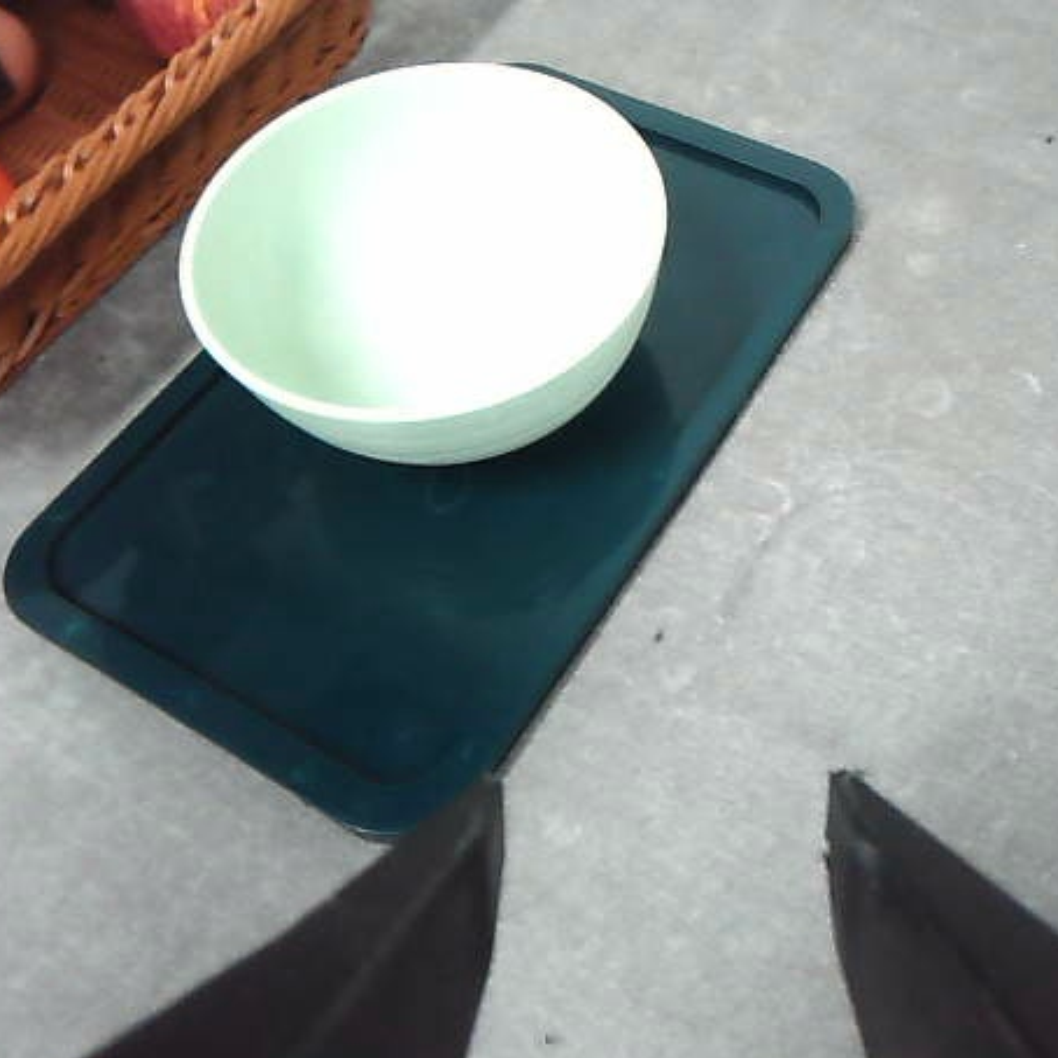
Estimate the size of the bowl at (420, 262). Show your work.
Actual size ~ 12.8 cm
Edges: (180, 263), (658, 263)
Size in the image = 658 - 180 = 478 px
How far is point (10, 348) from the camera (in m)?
0.342
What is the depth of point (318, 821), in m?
0.277
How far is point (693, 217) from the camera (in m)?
0.371
